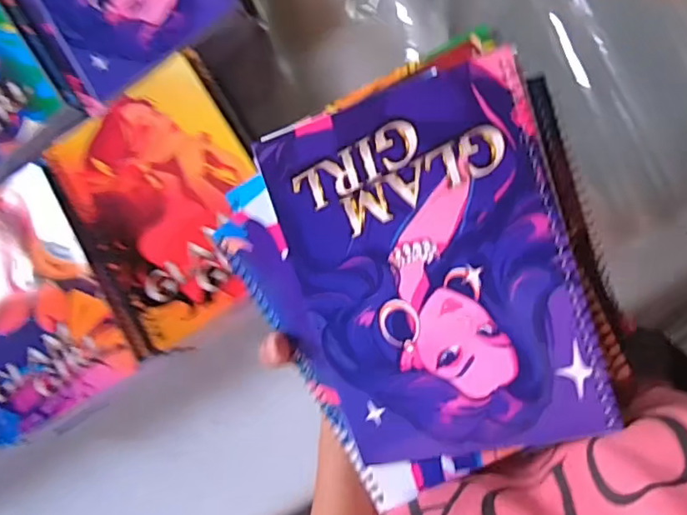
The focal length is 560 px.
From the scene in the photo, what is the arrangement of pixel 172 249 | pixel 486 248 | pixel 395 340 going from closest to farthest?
pixel 486 248 < pixel 395 340 < pixel 172 249

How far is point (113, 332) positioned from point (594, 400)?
0.38 meters

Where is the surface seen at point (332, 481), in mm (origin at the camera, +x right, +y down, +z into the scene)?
(-8, 163, 408)

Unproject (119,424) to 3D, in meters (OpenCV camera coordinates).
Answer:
(-0.222, 0.167, 0.570)

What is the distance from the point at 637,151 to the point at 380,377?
0.31 meters

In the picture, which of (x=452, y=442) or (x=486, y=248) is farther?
(x=452, y=442)

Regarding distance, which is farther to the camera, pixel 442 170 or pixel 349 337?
pixel 349 337

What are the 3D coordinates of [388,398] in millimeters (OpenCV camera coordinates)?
(26, 81, 319)

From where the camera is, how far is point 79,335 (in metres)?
0.48

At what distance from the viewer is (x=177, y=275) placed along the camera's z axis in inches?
18.35

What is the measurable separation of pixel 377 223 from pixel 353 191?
2.2 cm

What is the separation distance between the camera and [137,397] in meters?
0.55

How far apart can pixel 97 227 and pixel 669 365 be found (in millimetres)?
566

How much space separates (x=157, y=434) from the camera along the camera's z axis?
23.60 inches

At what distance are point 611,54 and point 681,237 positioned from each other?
164mm

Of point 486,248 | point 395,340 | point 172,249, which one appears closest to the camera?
point 486,248

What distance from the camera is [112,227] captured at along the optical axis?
48.0 centimetres

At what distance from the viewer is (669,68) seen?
1.469 feet

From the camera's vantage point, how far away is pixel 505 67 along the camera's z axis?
0.893 feet

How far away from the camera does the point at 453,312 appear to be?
0.29m

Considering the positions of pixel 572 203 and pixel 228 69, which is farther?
pixel 228 69

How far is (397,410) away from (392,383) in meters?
0.02

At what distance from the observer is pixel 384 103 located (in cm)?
29.1
